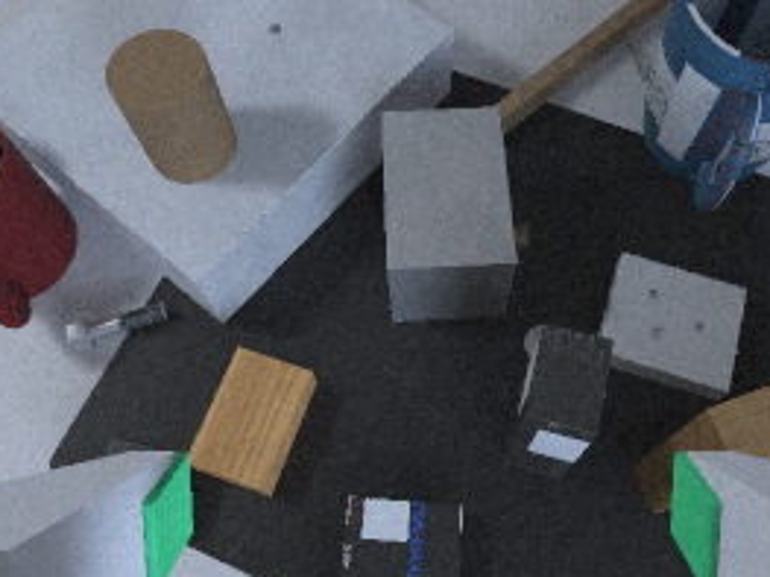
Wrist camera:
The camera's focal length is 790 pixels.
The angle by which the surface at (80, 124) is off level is 0°.
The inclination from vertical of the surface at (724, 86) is 1°.
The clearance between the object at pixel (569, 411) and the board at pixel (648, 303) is 2.6cm.
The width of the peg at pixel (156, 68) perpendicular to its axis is 4.6cm.
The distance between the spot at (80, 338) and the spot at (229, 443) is 10.4cm.
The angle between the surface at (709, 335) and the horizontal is 2°.
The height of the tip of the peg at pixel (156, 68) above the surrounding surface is 6.6cm.
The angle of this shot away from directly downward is 23°.
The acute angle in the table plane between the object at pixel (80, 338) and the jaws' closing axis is 20°.
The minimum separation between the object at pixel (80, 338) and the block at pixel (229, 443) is 4.9cm.
